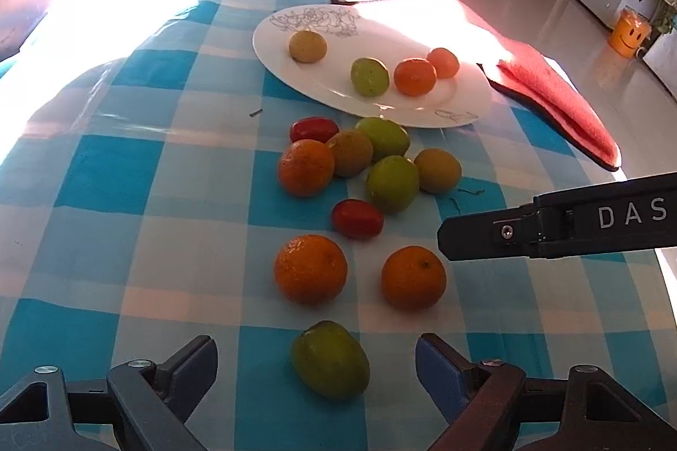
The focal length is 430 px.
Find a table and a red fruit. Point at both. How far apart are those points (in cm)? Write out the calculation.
Table: at (117, 211), depth ≈ 21.5 cm
Red fruit: at (356, 218), depth ≈ 22.4 cm
Offset across the image ≈ 13.0 cm
Depth offset = 22.4 - 21.5 = 0.9 cm
Distance = sqrt(offset across the image^2 + depth offset^2) = sqrt(13.0^2 + 0.9^2) = 13.0 cm
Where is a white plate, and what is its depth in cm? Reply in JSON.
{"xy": [284, 33], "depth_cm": 34.1}
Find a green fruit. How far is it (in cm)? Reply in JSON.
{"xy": [329, 360], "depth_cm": 15.8}
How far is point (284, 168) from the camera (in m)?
0.229
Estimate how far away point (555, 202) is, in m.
0.118
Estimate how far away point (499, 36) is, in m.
0.375
